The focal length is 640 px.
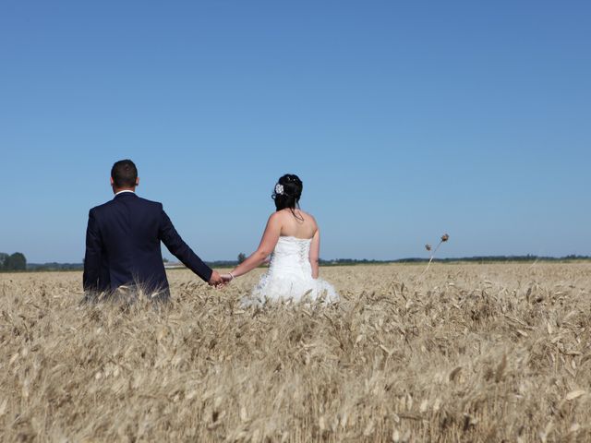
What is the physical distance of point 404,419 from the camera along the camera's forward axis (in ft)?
9.52

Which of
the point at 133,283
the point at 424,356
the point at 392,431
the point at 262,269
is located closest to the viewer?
the point at 392,431

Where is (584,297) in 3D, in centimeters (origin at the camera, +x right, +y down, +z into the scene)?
(306, 81, 684)

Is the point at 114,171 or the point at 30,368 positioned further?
the point at 114,171

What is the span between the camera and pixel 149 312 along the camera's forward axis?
4.55 m

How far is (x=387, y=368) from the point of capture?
3463mm

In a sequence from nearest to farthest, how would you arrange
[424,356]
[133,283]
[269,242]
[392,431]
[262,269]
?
1. [392,431]
2. [424,356]
3. [133,283]
4. [269,242]
5. [262,269]

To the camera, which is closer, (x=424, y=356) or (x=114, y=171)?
(x=424, y=356)

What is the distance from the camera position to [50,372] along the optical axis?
3.09m

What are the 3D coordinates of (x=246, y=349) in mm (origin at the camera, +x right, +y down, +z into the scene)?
(-321, 831, 4188)

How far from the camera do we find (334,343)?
14.1 ft

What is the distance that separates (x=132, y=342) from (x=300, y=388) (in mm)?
1182

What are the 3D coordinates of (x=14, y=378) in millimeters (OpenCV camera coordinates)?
(-1361, 762, 3121)

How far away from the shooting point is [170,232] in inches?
250

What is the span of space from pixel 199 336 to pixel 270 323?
21.5 inches

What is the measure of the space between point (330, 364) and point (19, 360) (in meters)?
1.67

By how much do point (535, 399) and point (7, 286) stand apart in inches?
309

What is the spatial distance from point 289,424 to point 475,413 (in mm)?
907

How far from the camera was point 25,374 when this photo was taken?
3162mm

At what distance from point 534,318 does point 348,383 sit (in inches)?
110

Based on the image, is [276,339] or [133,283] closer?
[276,339]

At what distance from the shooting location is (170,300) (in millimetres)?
5500

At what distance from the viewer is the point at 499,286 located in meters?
6.82
